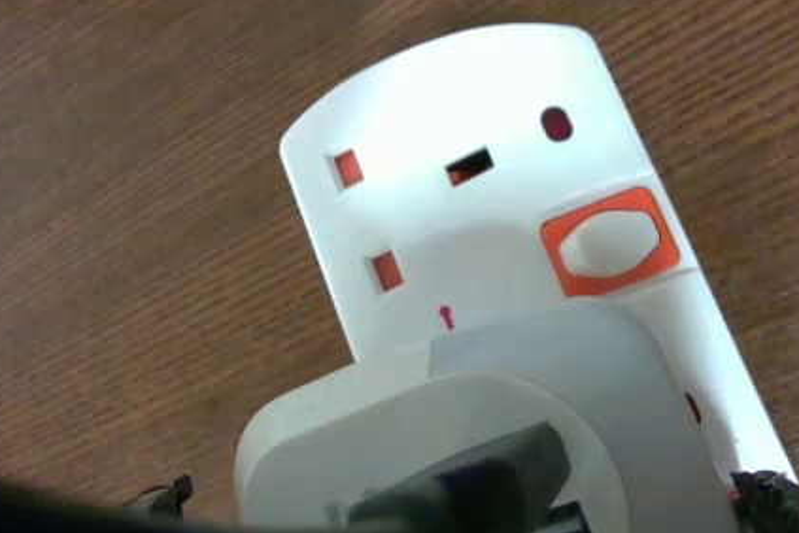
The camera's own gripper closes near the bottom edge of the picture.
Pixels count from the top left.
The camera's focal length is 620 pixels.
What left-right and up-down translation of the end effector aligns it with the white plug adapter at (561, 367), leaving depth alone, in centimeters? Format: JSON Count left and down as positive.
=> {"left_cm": -1, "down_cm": -3}
